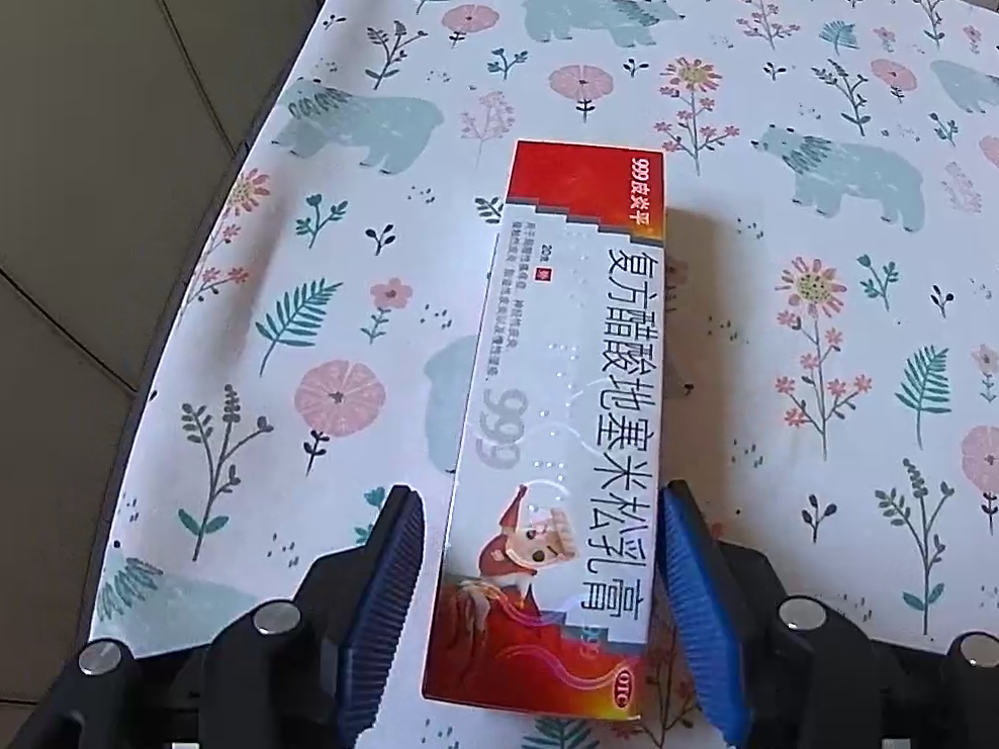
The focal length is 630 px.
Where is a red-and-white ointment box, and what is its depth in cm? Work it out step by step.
Position in the image: (571, 426)
Edge pixels: (463, 417), (659, 442)
Span in pixels = √((659 - 463)² + (442 - 417)²) = 198 px
Actual span ≈ 3.9 cm
Distance = focal length · actual span / span in pixels = 630 · 3.9 / 198 = 12.4 cm
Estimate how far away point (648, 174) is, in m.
0.153
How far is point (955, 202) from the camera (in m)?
0.184
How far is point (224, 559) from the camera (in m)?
0.129
